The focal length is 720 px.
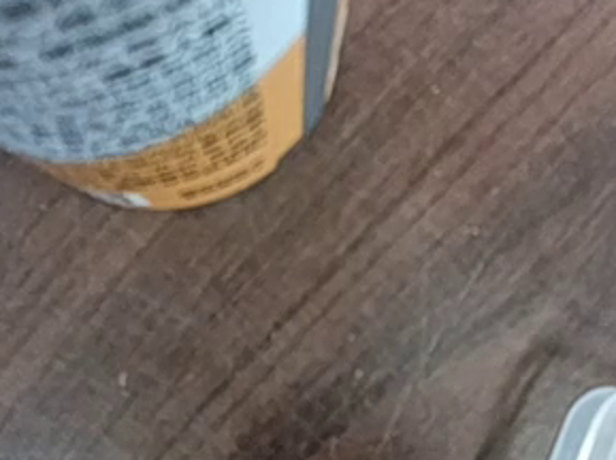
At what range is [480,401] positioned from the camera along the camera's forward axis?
10.8cm

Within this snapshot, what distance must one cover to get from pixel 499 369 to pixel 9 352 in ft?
0.257

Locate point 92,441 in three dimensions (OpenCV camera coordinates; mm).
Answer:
(-34, 32, 106)

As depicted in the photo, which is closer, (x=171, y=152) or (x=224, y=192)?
(x=171, y=152)

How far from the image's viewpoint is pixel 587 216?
112 mm

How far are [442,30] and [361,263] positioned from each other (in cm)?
4.1

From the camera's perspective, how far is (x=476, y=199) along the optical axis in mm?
112

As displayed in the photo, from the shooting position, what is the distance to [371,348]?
10.9 cm

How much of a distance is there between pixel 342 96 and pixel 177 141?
0.047m

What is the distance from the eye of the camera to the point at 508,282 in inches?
4.35

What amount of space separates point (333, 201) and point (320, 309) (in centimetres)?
1.7

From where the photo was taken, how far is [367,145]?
0.113m

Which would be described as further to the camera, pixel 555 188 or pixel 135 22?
pixel 555 188

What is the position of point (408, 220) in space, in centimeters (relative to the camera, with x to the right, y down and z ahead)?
(1.6, -0.2, 11.1)

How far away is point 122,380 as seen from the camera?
10.7 centimetres

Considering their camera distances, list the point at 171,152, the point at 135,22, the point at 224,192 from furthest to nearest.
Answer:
the point at 224,192 → the point at 171,152 → the point at 135,22

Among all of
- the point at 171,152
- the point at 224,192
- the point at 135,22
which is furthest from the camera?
the point at 224,192

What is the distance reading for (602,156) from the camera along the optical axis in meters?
0.113

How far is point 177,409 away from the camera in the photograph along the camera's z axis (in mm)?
107

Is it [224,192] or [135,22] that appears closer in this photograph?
[135,22]

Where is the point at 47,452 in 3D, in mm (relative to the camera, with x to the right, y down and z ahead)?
(-42, 34, 106)

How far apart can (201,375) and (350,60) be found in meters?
0.055
